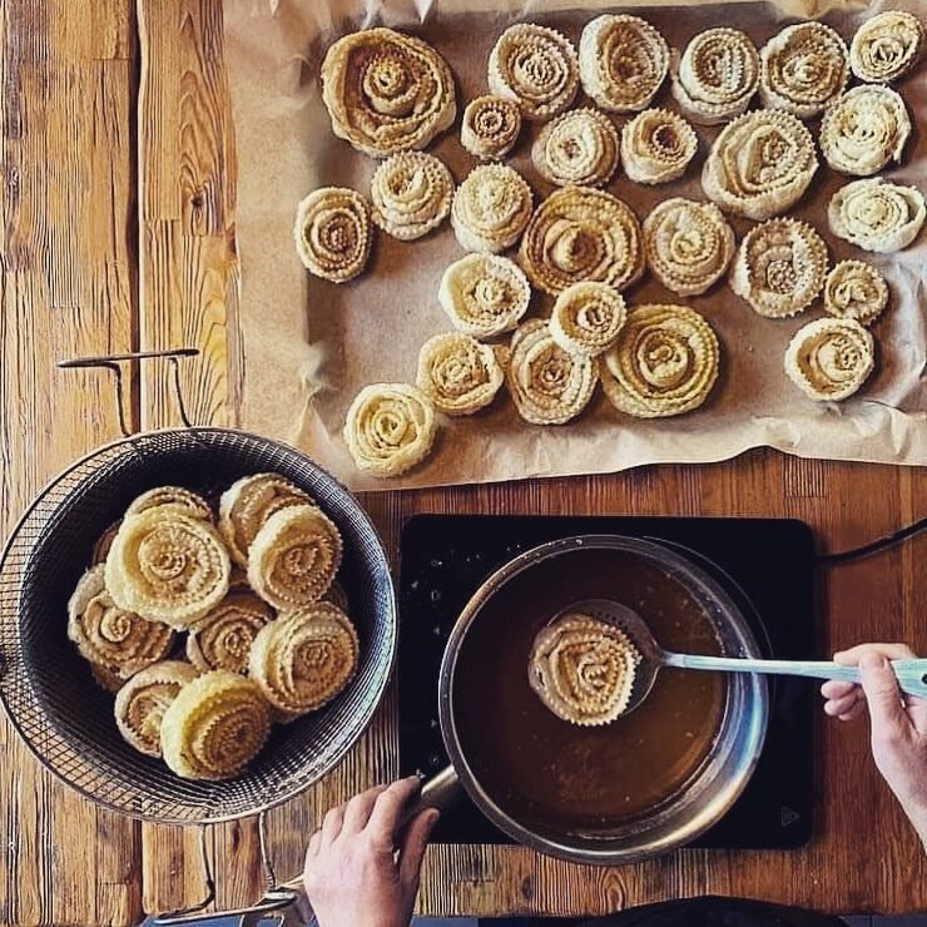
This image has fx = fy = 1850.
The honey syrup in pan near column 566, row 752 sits 1.3 metres from the camera.
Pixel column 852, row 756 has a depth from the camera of 1.4 metres.
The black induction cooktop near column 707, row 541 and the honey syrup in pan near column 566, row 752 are 0.2 metres apart.
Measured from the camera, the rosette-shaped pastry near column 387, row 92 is 1.4 metres away.
